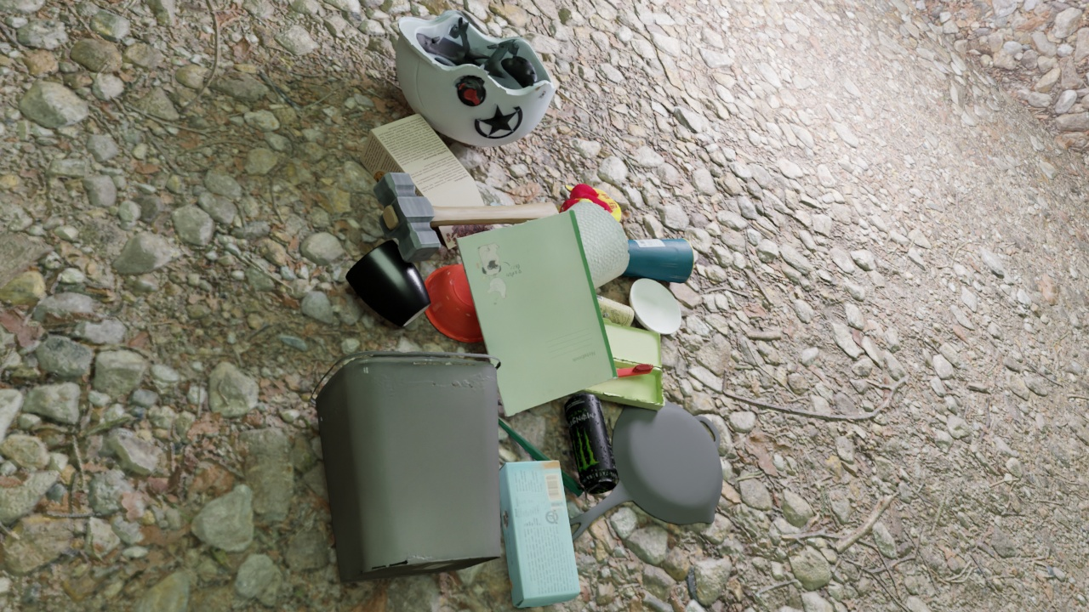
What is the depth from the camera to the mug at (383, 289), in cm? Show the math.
Edge pixels: (365, 254), (417, 316)
Physical size parallel to the image plane ≈ 11.1 cm
Size in the image = √((417 - 365)² + (316 - 254)²) = 81 px
Focal length ≈ 780 px
Depth = focal length × physical size / size in the image = 780 × 11.1 / 81 = 106.9 cm
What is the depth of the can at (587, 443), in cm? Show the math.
Edge pixels: (580, 393), (600, 494)
Physical size parallel to the image plane ≈ 14.2 cm
Size in the image = √((600 - 580)² + (494 - 393)²) = 103 px
Depth = focal length × physical size / size in the image = 780 × 14.2 / 103 = 107.5 cm
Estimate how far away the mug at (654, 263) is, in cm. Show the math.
Edge pixels: (628, 253), (694, 262)
Physical size parallel to the image plane ≈ 11.1 cm
Size in the image = √((694 - 628)² + (262 - 253)²) = 67 px
Depth = focal length × physical size / size in the image = 780 × 11.1 / 67 = 129.2 cm
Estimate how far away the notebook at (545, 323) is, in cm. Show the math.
Edge pixels: (517, 224), (563, 396)
Physical size parallel to the image plane ≈ 24.9 cm
Size in the image = √((563 - 517)² + (396 - 224)²) = 178 px
Depth = focal length × physical size / size in the image = 780 × 24.9 / 178 = 109.1 cm
